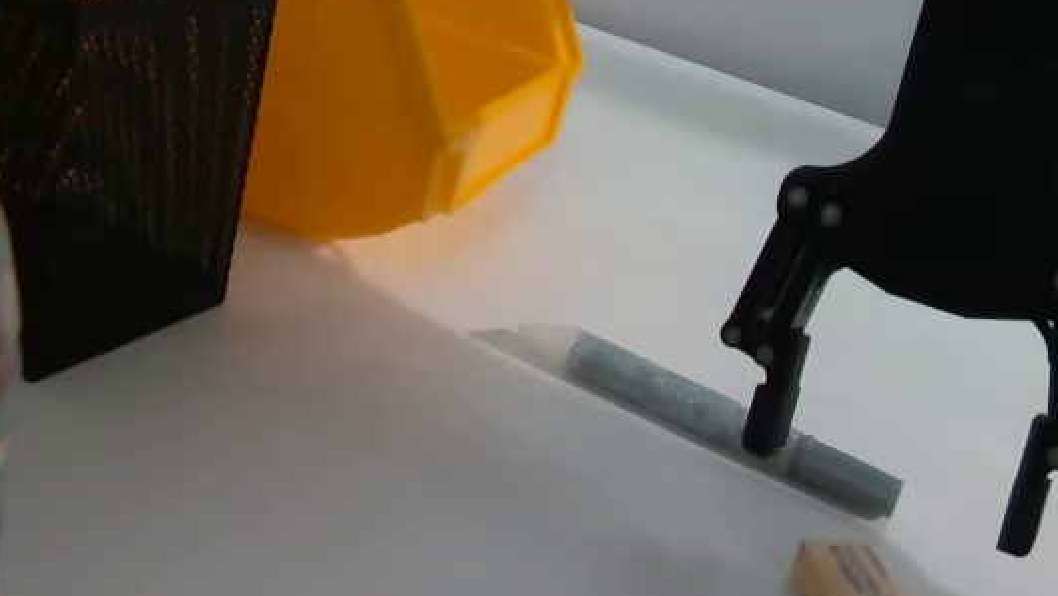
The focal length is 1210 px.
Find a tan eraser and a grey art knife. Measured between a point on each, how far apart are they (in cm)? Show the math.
Tan eraser: at (851, 575), depth ≈ 31.9 cm
Grey art knife: at (674, 401), depth ≈ 38.9 cm
Gap across the image ≈ 5.1 cm
Depth gap = 38.9 - 31.9 = 7.0 cm
Straight-line distance = √(gap across the image² + depth gap²) = √(5.1² + 7.0²) = 8.7 cm
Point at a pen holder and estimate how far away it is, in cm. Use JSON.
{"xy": [96, 132], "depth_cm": 31.1}
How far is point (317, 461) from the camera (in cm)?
32.6
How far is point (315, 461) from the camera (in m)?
0.326
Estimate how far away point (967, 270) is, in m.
0.300
